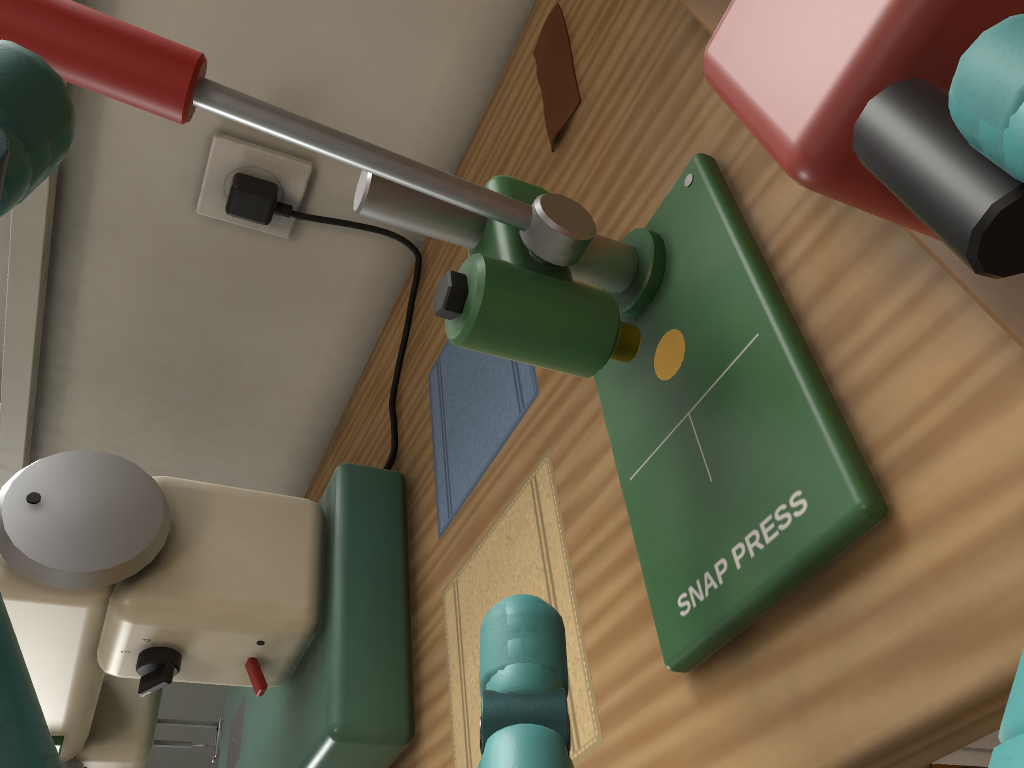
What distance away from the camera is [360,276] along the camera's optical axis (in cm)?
84.1

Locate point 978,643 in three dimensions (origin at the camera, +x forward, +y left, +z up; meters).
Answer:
(0.214, -0.118, -0.066)

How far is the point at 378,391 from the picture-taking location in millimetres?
843

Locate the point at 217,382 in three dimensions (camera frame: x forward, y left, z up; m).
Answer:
(0.926, 0.323, 0.002)

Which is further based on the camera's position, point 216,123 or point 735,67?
point 216,123

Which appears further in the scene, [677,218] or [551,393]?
[551,393]

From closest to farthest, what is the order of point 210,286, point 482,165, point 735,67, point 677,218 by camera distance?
point 735,67 < point 677,218 < point 482,165 < point 210,286

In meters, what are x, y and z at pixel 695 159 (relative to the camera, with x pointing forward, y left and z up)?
(0.366, -0.080, 0.097)

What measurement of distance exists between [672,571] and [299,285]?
612 mm

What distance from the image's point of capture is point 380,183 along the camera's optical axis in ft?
1.077

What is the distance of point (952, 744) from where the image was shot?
236 mm

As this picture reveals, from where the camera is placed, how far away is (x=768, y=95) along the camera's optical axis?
0.576ft

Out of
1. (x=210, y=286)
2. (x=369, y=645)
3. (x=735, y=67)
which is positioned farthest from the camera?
(x=210, y=286)

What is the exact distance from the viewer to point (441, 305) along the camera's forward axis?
30.9 cm

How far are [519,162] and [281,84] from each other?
0.737 ft

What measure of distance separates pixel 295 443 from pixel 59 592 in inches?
19.34

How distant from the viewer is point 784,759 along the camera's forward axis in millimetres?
264

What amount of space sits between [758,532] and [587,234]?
0.396 ft

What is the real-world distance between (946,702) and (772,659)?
2.56 inches

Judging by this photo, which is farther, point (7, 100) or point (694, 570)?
point (694, 570)

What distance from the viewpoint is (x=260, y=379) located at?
930 millimetres

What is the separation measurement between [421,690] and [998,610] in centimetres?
42.0

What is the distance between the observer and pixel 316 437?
101.2 centimetres
